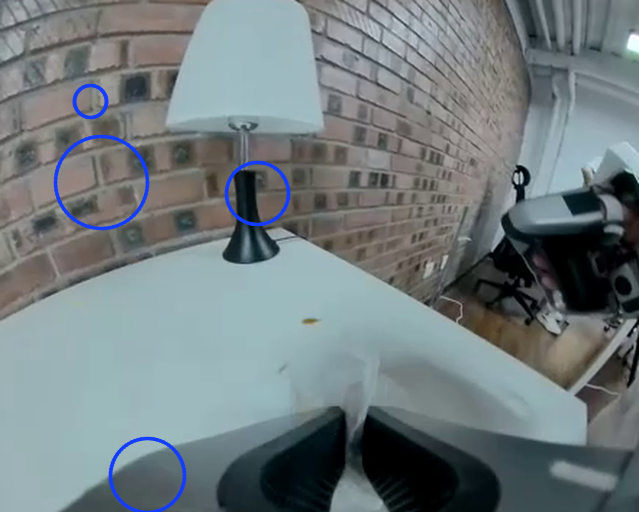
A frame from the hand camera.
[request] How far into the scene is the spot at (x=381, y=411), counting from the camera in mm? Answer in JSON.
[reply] {"result_mm": 81}
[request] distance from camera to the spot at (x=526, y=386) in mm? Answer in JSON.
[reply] {"result_mm": 133}
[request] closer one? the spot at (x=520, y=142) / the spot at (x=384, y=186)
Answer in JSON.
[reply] {"result": "spot at (x=384, y=186)"}
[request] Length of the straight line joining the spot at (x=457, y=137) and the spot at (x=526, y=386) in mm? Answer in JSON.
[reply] {"result_mm": 1150}
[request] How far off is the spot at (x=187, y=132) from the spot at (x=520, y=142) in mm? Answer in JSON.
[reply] {"result_mm": 3259}
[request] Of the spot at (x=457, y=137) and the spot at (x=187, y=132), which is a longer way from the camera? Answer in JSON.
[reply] {"result": "spot at (x=457, y=137)"}
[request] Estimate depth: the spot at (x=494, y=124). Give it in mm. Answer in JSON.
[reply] {"result_mm": 1184}
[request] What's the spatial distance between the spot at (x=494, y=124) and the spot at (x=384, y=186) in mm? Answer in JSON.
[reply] {"result_mm": 1305}
